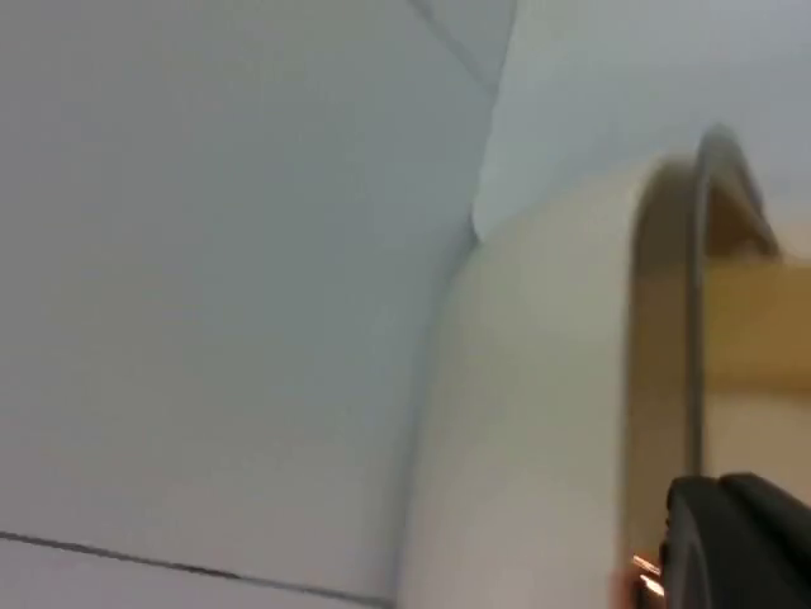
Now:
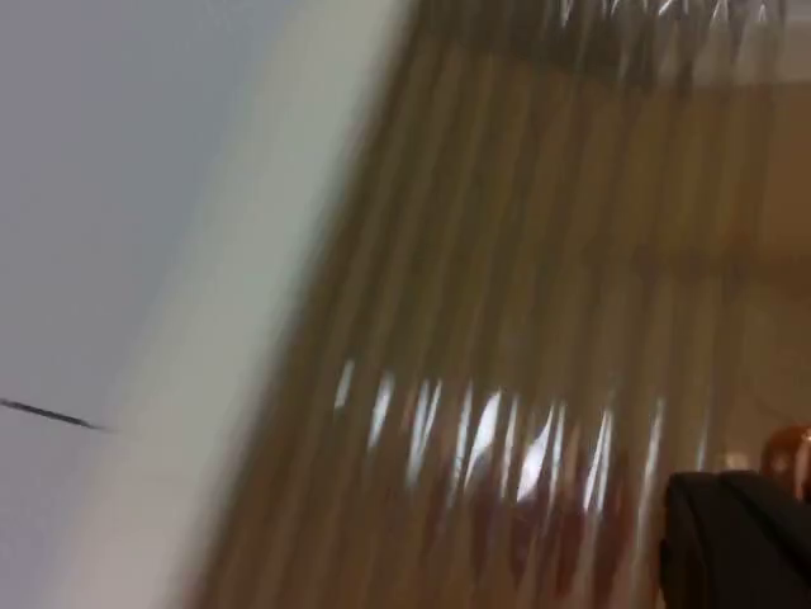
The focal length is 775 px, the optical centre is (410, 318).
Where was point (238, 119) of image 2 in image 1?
[378, 289]
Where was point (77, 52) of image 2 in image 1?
[262, 252]
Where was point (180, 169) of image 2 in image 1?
[336, 339]
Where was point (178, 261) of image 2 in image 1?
[334, 423]
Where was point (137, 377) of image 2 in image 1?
[304, 535]
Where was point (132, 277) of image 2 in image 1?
[300, 442]
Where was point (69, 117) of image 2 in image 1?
[256, 308]
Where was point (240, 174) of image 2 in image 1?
[380, 337]
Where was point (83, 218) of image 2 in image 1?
[265, 395]
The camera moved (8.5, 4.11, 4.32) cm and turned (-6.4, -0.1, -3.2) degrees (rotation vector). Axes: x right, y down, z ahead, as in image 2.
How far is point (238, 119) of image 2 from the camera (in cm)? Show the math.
In image 1: (378, 289)
Lens distortion: small
With the camera's turn undone = (378, 289) rotated by (6.4, 0.1, 3.2) degrees = (383, 200)
Disparity in x = 383 - 238 = 145 px
Pixels from centre = 383 - 410 = -27 px
Depth = (focal length * move right - pixels from centre * move ahead) / disparity = (775 * 8.5 - (-27) * 4.32) / 145 = (6587.5 - (-116.64)) / 145 = 6704.14 / 145 = 46.2 cm
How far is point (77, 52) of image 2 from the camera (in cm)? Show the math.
In image 1: (262, 252)
Lens distortion: small
With the camera's turn undone = (262, 252) rotated by (6.4, 0.1, 3.2) degrees = (267, 155)
Disparity in x = 267 - 77 = 190 px
Pixels from centre = 267 - 410 = -143 px
Depth = (focal length * move right - pixels from centre * move ahead) / disparity = (775 * 8.5 - (-143) * 4.32) / 190 = (6587.5 - (-617.76)) / 190 = 7205.26 / 190 = 37.9 cm
